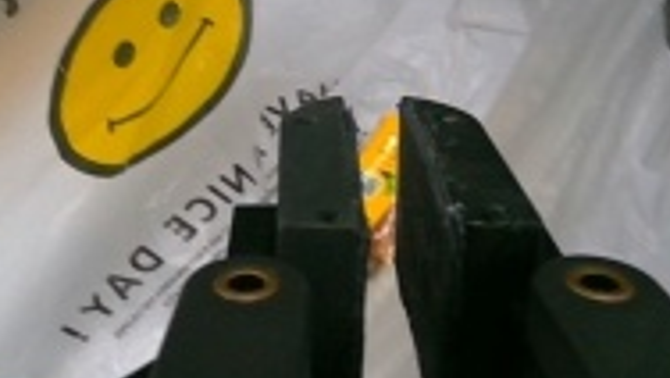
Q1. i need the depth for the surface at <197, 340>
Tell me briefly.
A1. Looks like 6.5 centimeters.

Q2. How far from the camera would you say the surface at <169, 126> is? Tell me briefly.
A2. About 38.7 centimeters.

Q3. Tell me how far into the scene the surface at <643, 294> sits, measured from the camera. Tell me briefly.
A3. The camera is 7.1 centimeters from the surface at <643, 294>.

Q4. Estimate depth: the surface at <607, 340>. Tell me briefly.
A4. Looks like 6.4 centimeters.

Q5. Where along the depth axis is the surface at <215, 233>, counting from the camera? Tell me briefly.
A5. I'd say 39.6 centimeters.

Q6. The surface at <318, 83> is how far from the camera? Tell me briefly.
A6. Roughly 43.2 centimeters from the viewpoint.

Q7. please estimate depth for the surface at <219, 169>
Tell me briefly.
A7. About 40.9 centimeters.

